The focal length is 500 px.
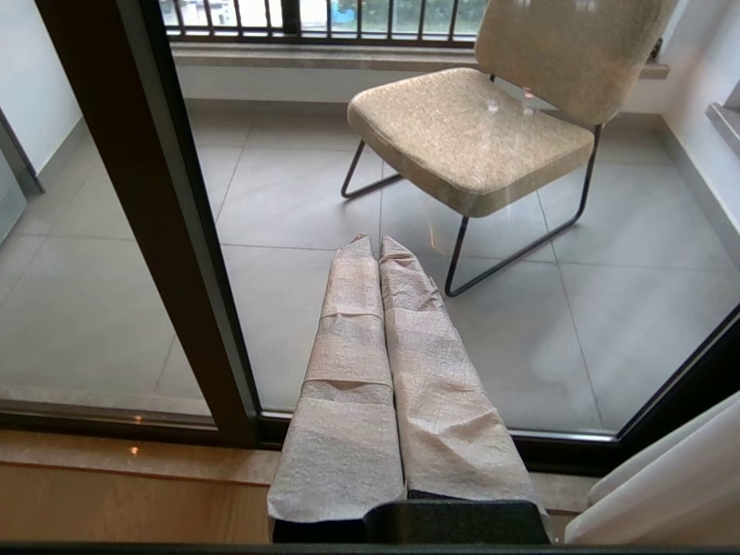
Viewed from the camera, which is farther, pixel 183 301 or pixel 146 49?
pixel 183 301

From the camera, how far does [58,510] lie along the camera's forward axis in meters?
1.108

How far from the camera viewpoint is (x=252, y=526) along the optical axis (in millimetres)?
1123

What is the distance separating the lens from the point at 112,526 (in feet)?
3.587

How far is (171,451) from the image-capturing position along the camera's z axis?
1.224 metres

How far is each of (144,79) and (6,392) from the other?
1124 mm

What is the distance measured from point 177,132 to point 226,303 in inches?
13.28

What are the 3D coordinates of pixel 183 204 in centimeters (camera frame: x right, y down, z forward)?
(-25.0, -9.7, 66.3)

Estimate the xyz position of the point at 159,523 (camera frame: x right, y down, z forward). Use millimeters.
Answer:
(-480, 563, 1105)

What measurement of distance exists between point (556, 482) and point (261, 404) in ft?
2.382

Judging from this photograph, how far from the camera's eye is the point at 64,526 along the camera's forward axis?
3.561 feet

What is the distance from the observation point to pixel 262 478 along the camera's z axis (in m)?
1.195

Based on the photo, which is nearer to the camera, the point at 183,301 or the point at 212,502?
the point at 183,301

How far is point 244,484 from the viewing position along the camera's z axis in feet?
3.892

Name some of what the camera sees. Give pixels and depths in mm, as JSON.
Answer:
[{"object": "door", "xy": [162, 230], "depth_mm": 688}]

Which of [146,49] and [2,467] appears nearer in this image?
[146,49]

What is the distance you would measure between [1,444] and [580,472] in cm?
143.3

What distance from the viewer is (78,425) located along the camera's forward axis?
1.203 metres
